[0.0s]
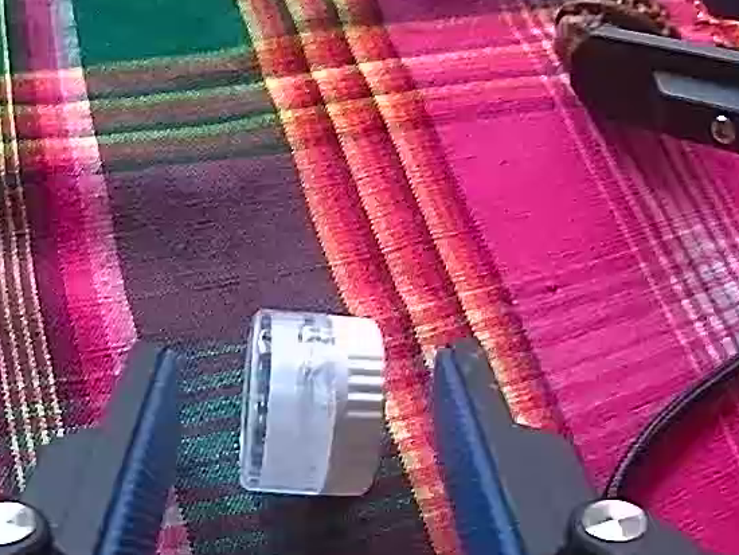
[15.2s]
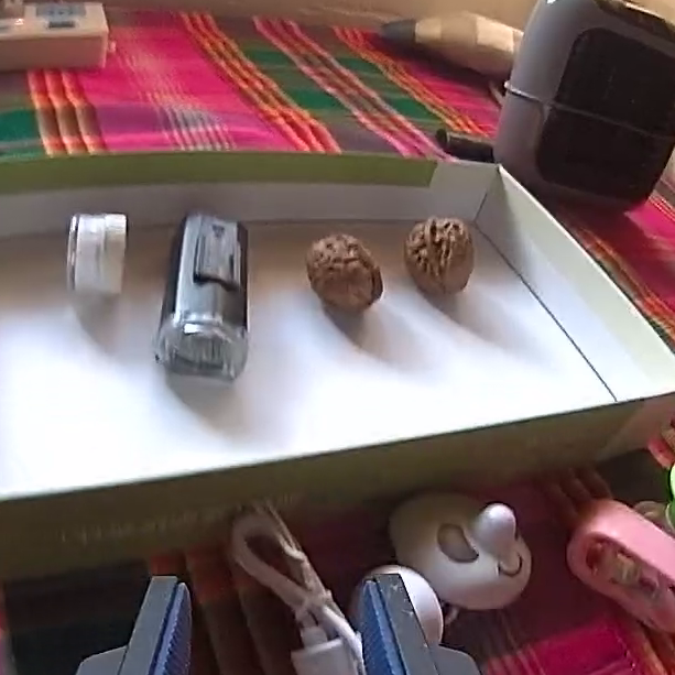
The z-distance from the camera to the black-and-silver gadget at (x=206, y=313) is two hundred two millimetres.
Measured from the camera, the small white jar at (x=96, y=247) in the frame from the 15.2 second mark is two hundred ten millimetres away.
